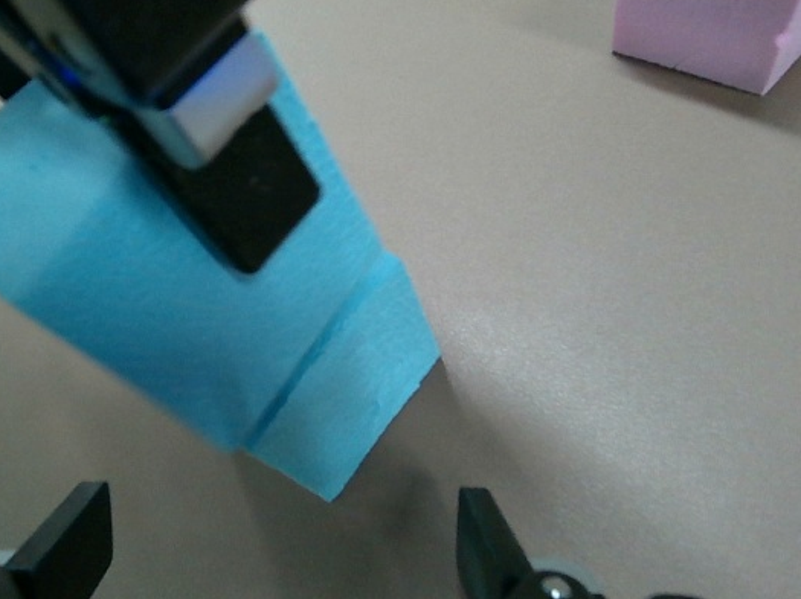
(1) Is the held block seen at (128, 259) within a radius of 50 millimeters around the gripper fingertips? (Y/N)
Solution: N.
